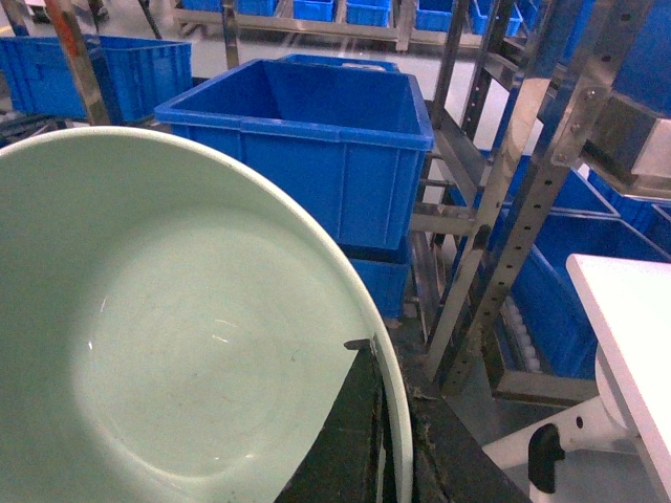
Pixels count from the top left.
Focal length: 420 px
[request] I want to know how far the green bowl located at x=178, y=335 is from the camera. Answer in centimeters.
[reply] 12.1 cm.
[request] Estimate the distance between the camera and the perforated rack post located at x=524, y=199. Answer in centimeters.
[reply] 74.8 cm.
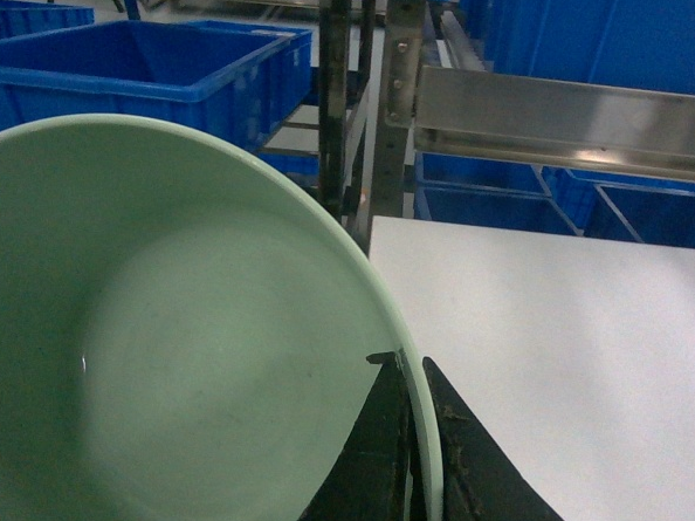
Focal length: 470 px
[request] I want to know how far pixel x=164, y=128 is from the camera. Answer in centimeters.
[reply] 7.1 cm.
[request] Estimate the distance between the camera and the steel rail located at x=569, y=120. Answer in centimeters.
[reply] 52.4 cm.
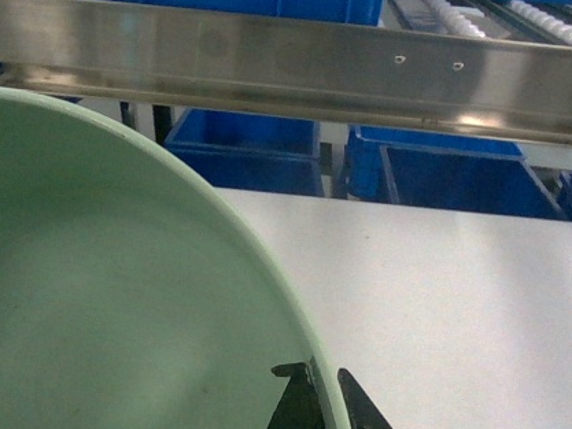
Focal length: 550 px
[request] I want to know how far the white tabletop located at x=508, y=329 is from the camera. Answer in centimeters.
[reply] 49.5 cm.
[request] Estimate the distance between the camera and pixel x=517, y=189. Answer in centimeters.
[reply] 127.6 cm.
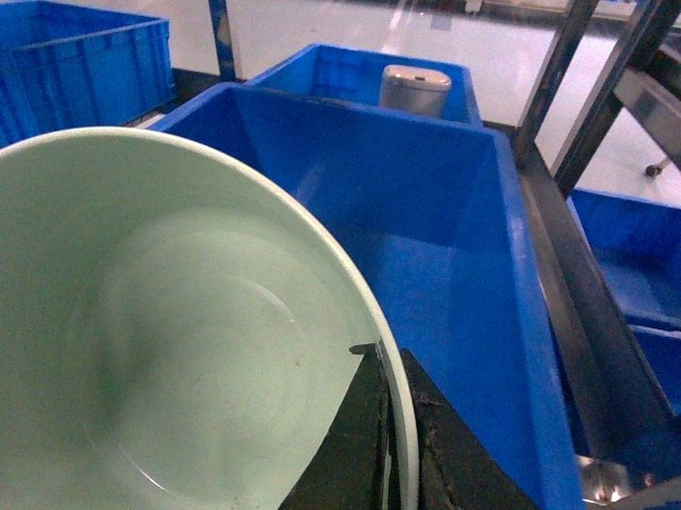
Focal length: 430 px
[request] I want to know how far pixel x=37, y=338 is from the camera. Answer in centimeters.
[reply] 11.4 cm.
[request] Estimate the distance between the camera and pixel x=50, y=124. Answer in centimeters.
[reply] 65.8 cm.
